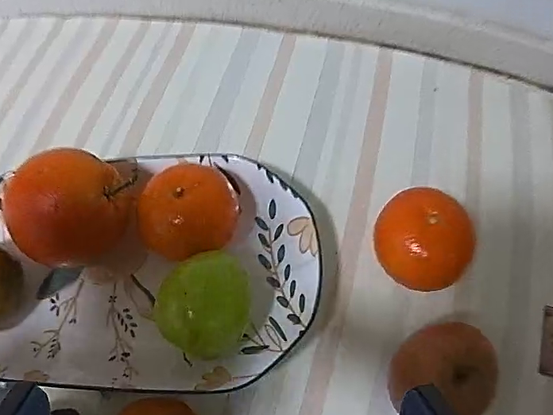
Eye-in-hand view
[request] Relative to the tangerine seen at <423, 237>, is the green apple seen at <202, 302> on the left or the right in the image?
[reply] Left.
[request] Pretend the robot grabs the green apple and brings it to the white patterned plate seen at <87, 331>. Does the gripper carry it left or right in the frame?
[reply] Left.
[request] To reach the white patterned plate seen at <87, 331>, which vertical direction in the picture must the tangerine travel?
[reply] Down.
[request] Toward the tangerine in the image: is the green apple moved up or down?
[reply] Up.
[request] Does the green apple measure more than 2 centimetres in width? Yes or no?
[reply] Yes.
